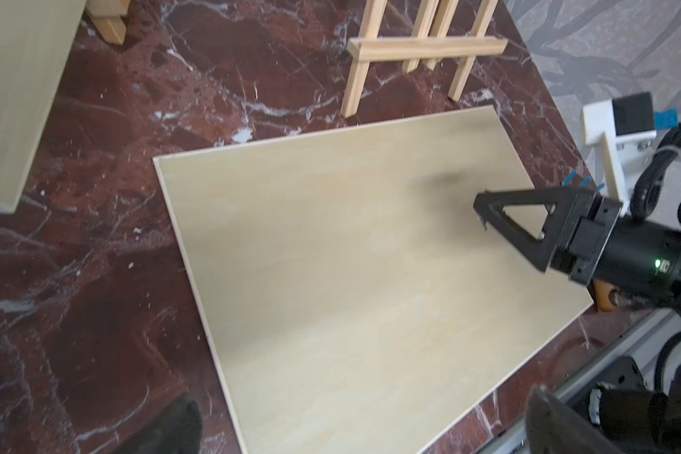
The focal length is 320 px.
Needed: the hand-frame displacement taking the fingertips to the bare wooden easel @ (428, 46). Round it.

Approximately 7 cm right, 9 cm up and 32 cm forward.

